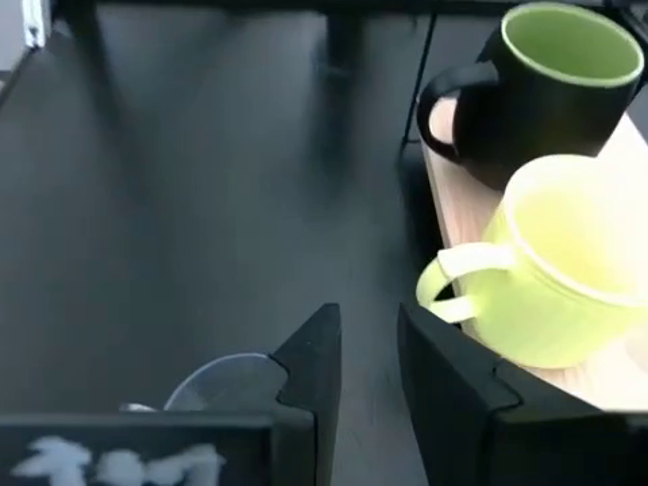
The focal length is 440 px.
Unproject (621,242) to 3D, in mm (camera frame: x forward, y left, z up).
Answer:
(209, -143, 0)

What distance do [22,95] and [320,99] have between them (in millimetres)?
285

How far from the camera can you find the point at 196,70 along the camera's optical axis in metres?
0.46

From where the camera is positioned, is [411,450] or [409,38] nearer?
[411,450]

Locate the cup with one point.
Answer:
(216, 385)

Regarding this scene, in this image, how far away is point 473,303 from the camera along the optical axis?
23.4cm

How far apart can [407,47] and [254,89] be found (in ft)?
0.65

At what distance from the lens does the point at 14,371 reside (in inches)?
10.37

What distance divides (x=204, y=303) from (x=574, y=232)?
228 millimetres

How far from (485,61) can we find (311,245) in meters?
0.17

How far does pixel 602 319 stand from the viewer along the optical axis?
0.18 m

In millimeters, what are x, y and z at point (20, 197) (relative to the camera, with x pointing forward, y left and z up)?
(343, 238, 36)

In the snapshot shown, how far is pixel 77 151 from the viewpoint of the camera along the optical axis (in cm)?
37.6

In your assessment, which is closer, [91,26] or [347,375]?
[347,375]

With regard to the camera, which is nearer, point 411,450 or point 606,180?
point 606,180

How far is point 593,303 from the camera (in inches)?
6.81

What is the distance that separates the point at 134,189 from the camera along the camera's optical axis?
355mm

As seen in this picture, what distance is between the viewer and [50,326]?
0.925 ft
